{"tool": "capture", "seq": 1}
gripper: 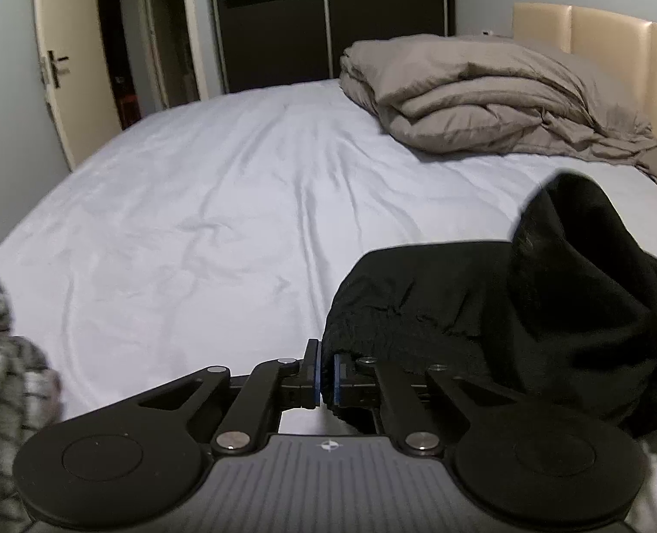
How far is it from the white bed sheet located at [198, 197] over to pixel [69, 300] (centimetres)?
~22.9 centimetres.
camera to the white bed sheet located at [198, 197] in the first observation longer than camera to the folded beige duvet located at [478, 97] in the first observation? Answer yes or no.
No.
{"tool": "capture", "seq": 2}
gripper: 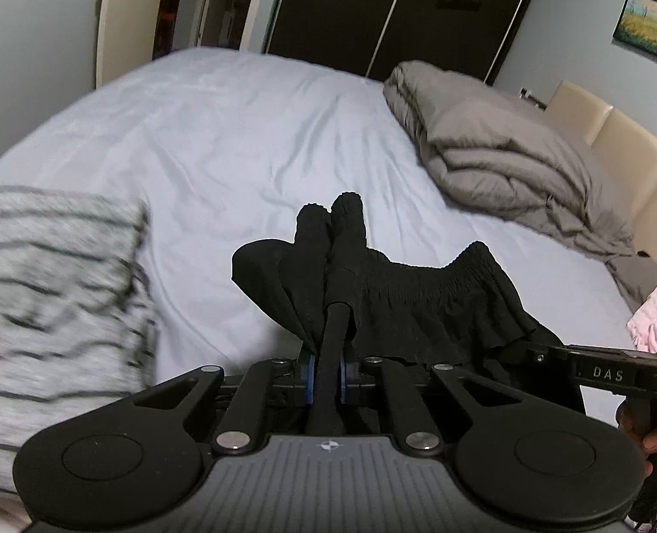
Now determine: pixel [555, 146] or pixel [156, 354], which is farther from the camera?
Pixel [555, 146].
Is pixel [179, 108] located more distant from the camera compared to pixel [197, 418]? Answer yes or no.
Yes.
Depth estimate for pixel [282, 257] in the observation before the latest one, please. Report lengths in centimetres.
~30.5 centimetres.
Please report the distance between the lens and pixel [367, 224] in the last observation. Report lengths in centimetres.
~45.8 centimetres.
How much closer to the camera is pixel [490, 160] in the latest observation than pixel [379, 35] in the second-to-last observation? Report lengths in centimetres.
124.8 centimetres.
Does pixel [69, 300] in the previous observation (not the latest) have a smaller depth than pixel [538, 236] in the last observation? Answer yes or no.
Yes.
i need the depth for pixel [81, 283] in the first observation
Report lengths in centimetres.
~29.2 centimetres.
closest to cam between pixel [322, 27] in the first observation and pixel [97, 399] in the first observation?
Pixel [97, 399] in the first observation.
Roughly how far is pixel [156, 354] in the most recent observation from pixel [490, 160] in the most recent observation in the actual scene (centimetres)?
~70.2 centimetres.
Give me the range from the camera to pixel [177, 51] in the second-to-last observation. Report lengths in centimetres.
~297.4 centimetres.
